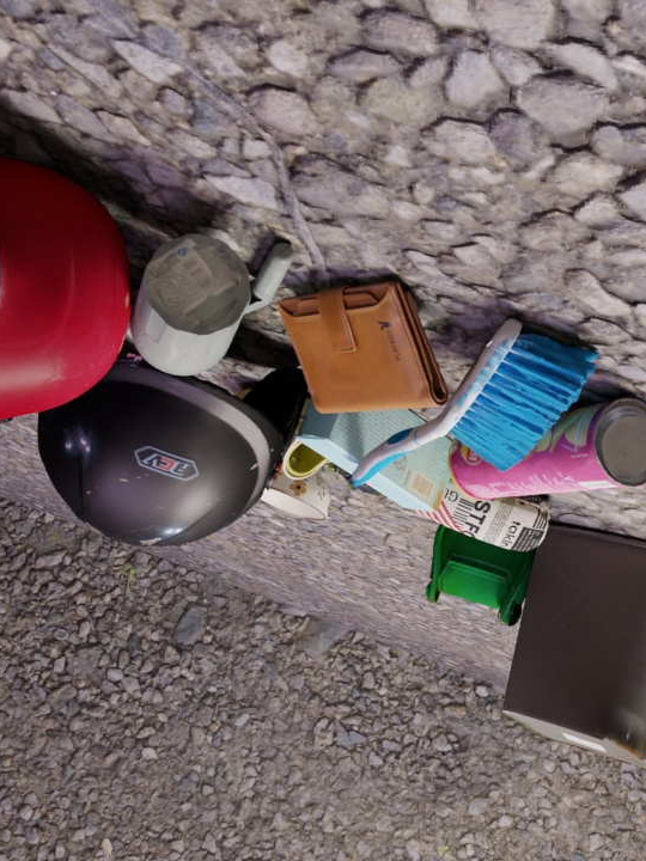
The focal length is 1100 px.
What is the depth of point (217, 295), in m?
0.803
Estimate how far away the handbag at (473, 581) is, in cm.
133.8
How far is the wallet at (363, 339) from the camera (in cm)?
86.0
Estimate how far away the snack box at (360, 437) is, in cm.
108.1
